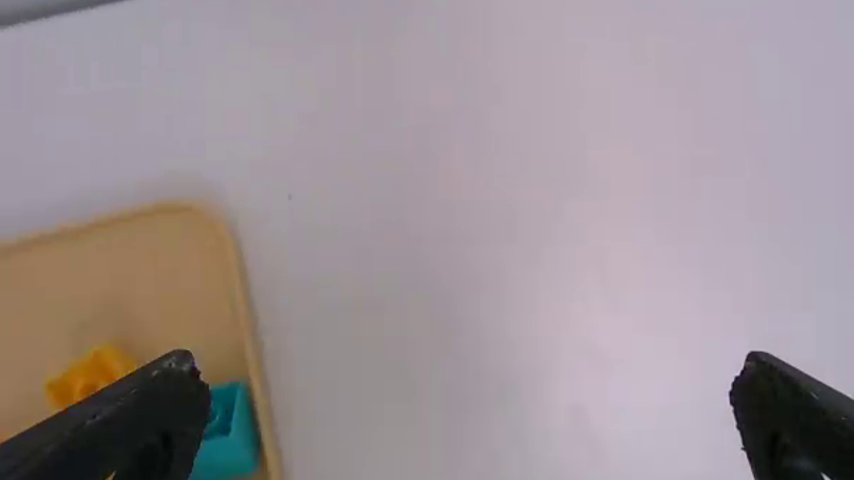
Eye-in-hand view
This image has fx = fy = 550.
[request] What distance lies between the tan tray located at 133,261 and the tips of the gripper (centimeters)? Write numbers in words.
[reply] Twenty-six centimetres
